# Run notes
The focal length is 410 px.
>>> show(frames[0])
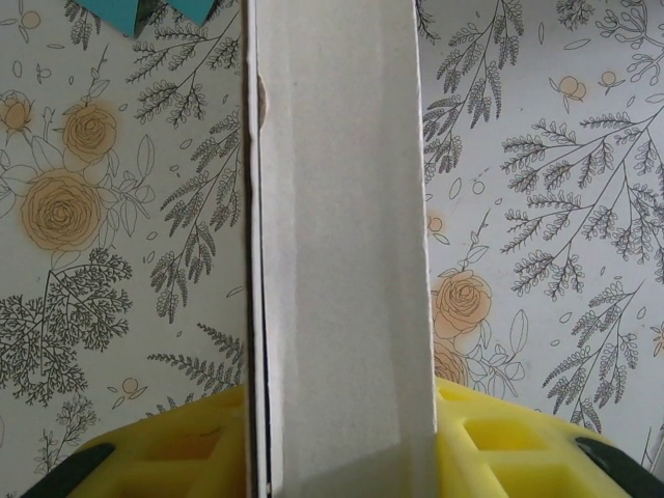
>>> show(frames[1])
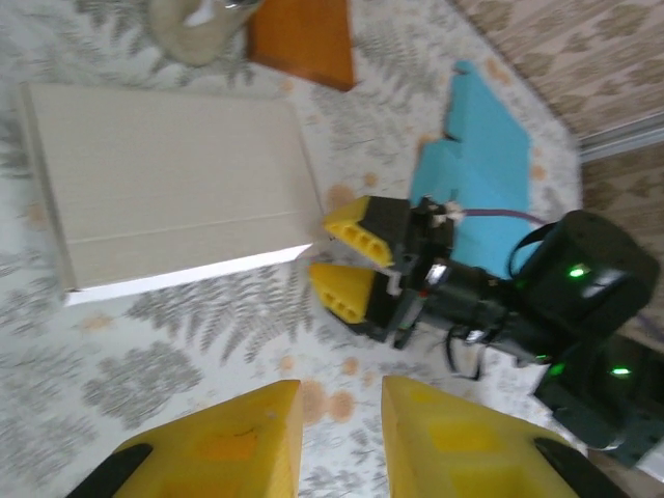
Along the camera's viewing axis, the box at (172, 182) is 27.9cm out.
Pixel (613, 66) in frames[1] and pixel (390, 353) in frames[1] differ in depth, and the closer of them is pixel (390, 353) in frames[1].
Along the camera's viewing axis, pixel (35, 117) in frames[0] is 19.8cm out.
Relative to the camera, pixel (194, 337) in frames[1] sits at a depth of 30.6cm.
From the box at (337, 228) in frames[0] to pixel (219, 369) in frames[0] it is 15.3cm.
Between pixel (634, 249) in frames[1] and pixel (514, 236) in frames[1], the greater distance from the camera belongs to pixel (514, 236) in frames[1].
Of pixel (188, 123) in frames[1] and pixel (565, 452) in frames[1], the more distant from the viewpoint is pixel (188, 123) in frames[1].
